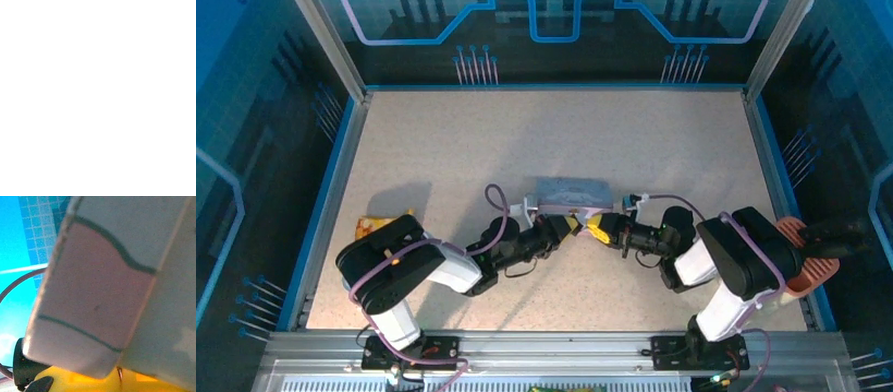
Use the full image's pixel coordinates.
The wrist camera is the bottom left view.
1. How far back from the lens is the key located at <120, 374>? Give it in centimetres. Reply in plain English.
The distance between the camera and the key located at <120, 374> comes out to 6.4 centimeters.
